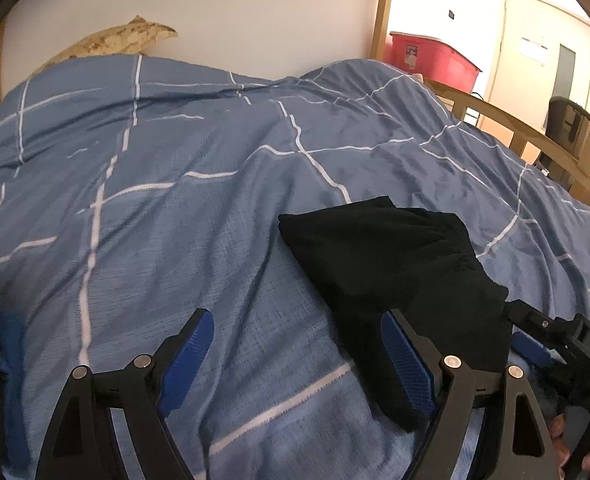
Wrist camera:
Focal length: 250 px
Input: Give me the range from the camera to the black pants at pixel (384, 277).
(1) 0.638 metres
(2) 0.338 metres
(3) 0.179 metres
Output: 3
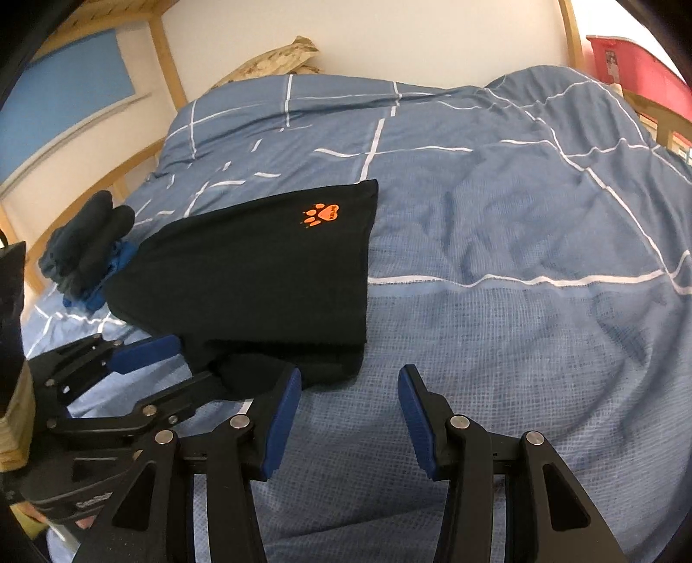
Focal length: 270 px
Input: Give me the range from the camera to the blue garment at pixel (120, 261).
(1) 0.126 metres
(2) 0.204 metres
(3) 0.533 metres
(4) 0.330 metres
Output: 4
